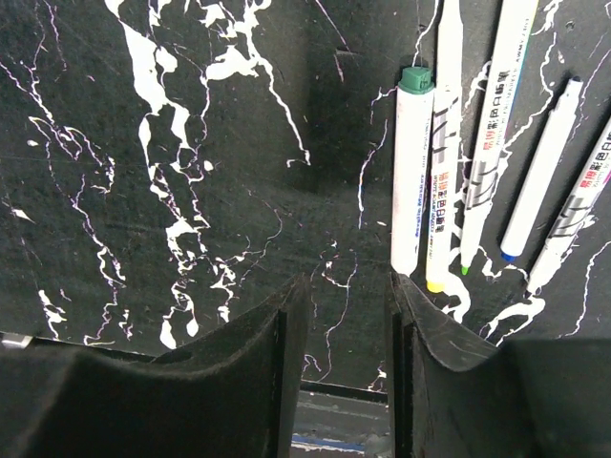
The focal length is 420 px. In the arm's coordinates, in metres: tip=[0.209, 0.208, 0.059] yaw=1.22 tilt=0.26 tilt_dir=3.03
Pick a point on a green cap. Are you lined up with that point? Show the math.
Green cap: at (417, 75)
Where the gripper would land: (355, 210)
Error right in the picture ~ 0.023 m
Error up in the picture ~ 0.062 m
Picture right, in the arm's axes = (cos(yaw), sin(yaw)) = (cos(1.22), sin(1.22)) = (0.344, 0.939)
Picture up, in the arm's axes = (-sin(yaw), cos(yaw)) = (-0.939, 0.344)
Move = error right * picture right + error up * picture up = 0.023 * (0.344, 0.939) + 0.062 * (-0.939, 0.344) = (-0.050, 0.043) m
Target = tip + move = (0.209, 0.208) + (-0.050, 0.043) = (0.159, 0.251) m
Length of the move = sqrt((-0.050)**2 + 0.043**2) = 0.066 m
Lined up (within 0.02 m)? 0.066 >= 0.02, so no
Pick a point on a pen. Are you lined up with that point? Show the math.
Pen: at (560, 121)
Where the gripper would land: (355, 210)
Error right in the picture ~ 0.079 m
Error up in the picture ~ 0.046 m
Picture right, in the arm's axes = (cos(yaw), sin(yaw)) = (cos(1.22), sin(1.22)) = (0.344, 0.939)
Picture up, in the arm's axes = (-sin(yaw), cos(yaw)) = (-0.939, 0.344)
Move = error right * picture right + error up * picture up = 0.079 * (0.344, 0.939) + 0.046 * (-0.939, 0.344) = (-0.016, 0.090) m
Target = tip + move = (0.209, 0.208) + (-0.016, 0.090) = (0.193, 0.298) m
Length of the move = sqrt((-0.016)**2 + 0.090**2) = 0.091 m
Lined up (within 0.02 m)? 0.091 >= 0.02, so no
